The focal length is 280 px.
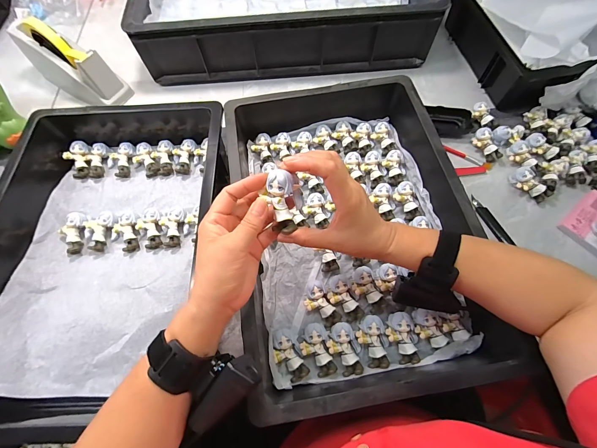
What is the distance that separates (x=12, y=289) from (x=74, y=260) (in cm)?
7.7

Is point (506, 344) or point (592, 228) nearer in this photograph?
point (506, 344)

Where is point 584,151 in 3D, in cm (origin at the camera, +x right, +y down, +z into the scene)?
(47.7, -12.2, 46.7)

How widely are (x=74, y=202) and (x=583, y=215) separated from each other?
823 millimetres

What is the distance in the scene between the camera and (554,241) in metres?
0.446

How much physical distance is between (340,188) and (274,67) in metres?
0.454

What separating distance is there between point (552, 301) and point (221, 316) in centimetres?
31.0

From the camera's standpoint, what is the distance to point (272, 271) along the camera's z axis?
1.360 feet

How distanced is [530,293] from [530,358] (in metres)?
0.074

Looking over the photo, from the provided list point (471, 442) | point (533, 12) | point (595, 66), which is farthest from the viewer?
point (533, 12)

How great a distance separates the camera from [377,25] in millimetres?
521

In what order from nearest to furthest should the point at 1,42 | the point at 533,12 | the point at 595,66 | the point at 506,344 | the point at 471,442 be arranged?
the point at 471,442, the point at 506,344, the point at 595,66, the point at 533,12, the point at 1,42

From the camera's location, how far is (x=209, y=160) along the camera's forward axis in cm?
40.0

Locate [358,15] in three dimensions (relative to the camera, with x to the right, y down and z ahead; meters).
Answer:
(0.107, -0.372, 0.502)

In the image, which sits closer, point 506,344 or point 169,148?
point 506,344

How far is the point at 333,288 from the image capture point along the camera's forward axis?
39.3cm

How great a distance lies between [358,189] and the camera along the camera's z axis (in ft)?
0.908

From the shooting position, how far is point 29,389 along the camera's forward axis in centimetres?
35.8

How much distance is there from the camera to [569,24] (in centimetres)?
50.3

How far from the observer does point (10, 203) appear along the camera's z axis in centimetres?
47.8

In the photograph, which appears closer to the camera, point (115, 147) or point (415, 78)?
point (115, 147)

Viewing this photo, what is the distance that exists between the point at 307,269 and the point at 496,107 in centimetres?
49.3

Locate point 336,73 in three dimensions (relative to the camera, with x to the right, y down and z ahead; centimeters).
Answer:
(8.3, -32.7, 61.0)
